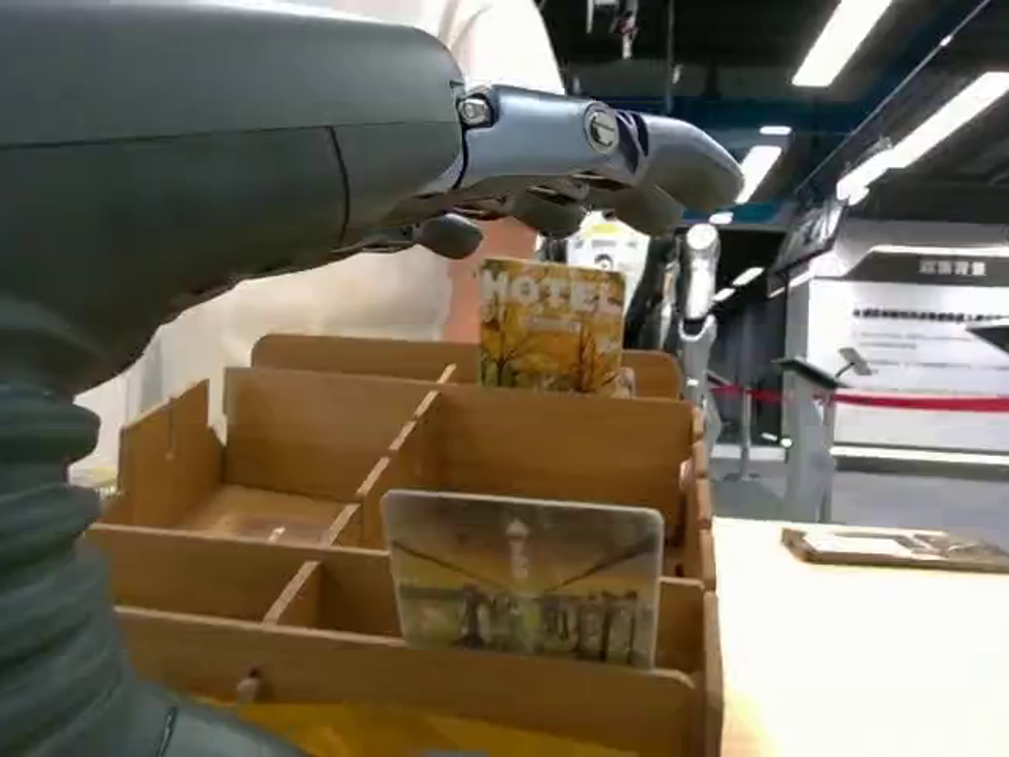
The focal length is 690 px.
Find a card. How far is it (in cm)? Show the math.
Pixel: (525, 574)
Edge pixels: (390, 563), (660, 589)
Apparent size = √((660 − 390)² + (589 − 563)²) = 271 px
Real size ≈ 5.4 cm
Depth = focal length × real size / apparent size = 690 × 5.4 / 271 = 13.7 cm
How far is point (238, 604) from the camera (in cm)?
17.7
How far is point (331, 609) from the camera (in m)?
0.173
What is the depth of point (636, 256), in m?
2.164
